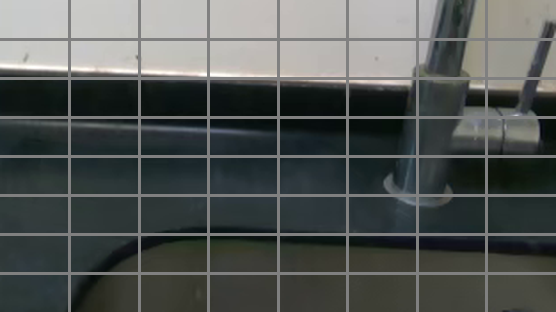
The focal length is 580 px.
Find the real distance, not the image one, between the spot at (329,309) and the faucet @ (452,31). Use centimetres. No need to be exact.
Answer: about 20 cm
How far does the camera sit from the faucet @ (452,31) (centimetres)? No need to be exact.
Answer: about 39 cm
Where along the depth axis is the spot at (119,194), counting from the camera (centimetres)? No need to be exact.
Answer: about 42 cm
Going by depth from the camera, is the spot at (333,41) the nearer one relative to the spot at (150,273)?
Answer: no
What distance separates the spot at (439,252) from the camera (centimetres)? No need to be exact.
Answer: about 40 cm
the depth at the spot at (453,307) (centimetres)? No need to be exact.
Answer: about 42 cm
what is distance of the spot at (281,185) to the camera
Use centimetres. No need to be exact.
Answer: about 44 cm
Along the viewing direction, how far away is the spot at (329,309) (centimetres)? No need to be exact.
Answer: about 41 cm
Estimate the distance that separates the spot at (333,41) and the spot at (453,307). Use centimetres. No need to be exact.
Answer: about 23 cm
